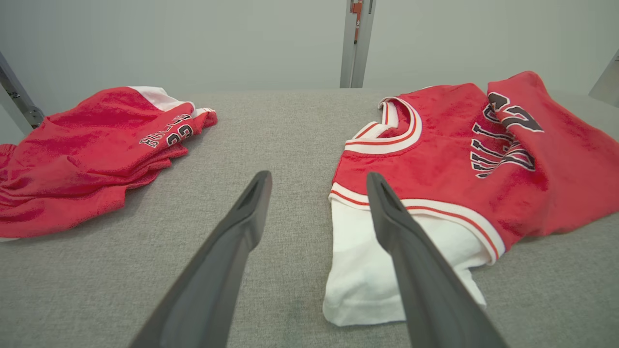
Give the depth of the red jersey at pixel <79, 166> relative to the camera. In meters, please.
0.197
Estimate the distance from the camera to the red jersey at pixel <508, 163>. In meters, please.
0.208
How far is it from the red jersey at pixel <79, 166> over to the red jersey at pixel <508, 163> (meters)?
0.380
